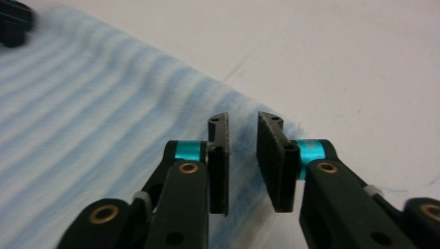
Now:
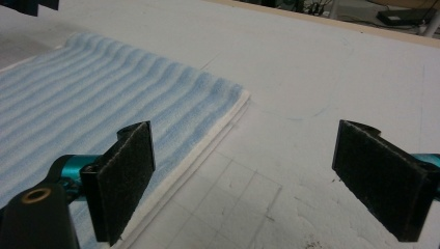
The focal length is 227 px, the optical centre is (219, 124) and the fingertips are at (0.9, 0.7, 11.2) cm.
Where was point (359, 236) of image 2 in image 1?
out of view
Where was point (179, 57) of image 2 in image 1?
[190, 55]
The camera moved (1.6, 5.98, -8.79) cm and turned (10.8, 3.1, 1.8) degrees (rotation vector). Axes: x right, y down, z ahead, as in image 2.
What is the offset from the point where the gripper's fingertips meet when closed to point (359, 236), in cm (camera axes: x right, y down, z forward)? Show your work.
Match in image 1: out of view, so can't triangulate
Estimated depth ≈ 12.8 cm
Right of the camera = (x - centre x) × depth / focal length = (359 - 219) × 12.8 / 227 = 7.9 cm
Down from the camera = (y - centre y) × depth / focal length = (236 - 124) × 12.8 / 227 = 6.3 cm
From the fingertips = (right, down, depth) - fingertips = (7.9, 6.3, 12.8) - (0.9, 0.7, 11.2) = (7.0, 5.6, 1.6) cm
Between the fingers? no
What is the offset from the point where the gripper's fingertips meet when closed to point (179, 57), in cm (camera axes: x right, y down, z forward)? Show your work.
Match in image 1: (190, 55)
Lens distortion: small
Corrected for the turn = (190, 55) rotated by (-10.8, -3.1, -1.8) degrees = (177, 100)
Shift in y = 100 - 57 = 43 px
Pixels from centre = 100 - 124 = -24 px
Depth = (focal length × move down - pixels from centre × move ahead) / shift = (227 × 5.98 - (-24) × (-8.79)) / 43 = (1357.46 - 210.96) / 43 = 1146.5 / 43 = 26.7 cm
Right of the camera = (x - centre x) × depth / focal length = (179 - 219) × 26.7 / 227 = -4.7 cm
Down from the camera = (y - centre y) × depth / focal length = (57 - 124) × 26.7 / 227 = -7.9 cm
From the fingertips = (right, down, depth) - fingertips = (-4.7, -7.9, 26.7) - (0.9, 0.7, 11.2) = (-5.6, -8.6, 15.5) cm
Between the fingers? no
